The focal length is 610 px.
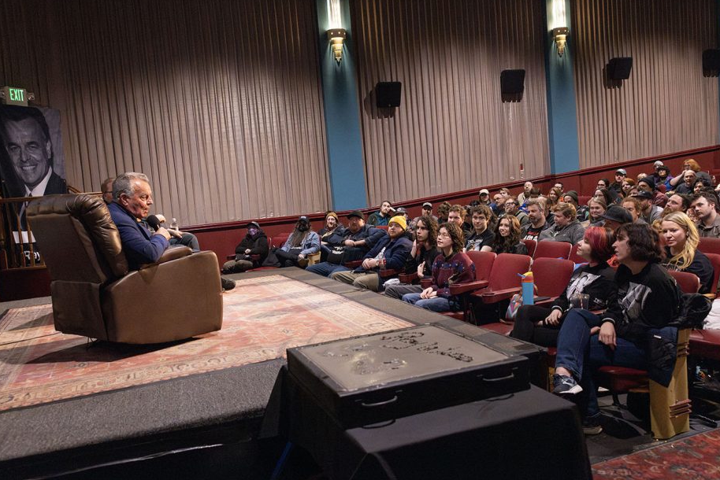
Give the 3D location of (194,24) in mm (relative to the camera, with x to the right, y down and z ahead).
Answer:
(-2261, -2937, 8301)

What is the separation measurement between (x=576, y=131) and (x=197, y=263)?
910cm

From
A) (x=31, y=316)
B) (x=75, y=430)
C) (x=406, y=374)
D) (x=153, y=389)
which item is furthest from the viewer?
(x=31, y=316)

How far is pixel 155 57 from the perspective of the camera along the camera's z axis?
812 centimetres

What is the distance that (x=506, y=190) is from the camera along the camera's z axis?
8.94 metres

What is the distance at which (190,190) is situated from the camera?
834 cm

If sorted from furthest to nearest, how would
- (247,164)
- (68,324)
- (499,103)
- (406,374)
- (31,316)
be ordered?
(499,103) → (247,164) → (31,316) → (68,324) → (406,374)

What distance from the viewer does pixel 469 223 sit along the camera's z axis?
6.53 metres

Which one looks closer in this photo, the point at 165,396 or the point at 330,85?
the point at 165,396

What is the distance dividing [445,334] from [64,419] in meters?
1.37

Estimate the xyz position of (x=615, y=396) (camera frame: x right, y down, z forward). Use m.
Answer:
(1.30, 0.80, 3.06)

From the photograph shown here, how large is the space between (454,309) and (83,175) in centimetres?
576

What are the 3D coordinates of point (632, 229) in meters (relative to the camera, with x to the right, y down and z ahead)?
(1.28, -0.05, 2.84)

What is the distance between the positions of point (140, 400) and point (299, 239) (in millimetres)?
5274

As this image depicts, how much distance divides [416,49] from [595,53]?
3601 mm

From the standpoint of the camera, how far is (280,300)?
4486 mm

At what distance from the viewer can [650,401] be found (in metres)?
2.72

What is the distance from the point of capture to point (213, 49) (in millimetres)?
8399

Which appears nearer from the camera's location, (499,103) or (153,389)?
(153,389)

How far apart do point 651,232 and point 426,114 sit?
705 centimetres

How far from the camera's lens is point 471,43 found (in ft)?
32.4

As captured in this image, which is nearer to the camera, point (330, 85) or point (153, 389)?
point (153, 389)

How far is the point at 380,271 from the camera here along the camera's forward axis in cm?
550
